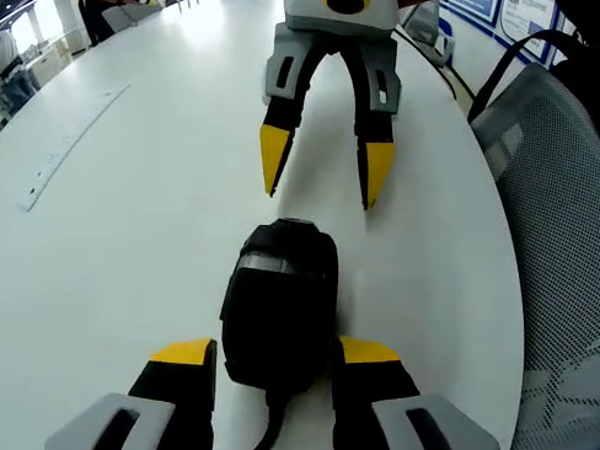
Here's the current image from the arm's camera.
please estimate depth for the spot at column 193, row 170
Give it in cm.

approx. 24 cm

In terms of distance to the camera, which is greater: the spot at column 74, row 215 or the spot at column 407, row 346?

the spot at column 74, row 215

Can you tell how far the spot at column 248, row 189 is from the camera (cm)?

approx. 23 cm

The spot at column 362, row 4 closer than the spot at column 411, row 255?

yes

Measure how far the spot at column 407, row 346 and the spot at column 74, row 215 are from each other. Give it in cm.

approx. 34 cm

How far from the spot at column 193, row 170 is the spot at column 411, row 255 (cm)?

approx. 21 cm

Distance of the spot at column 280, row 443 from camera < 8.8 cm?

no

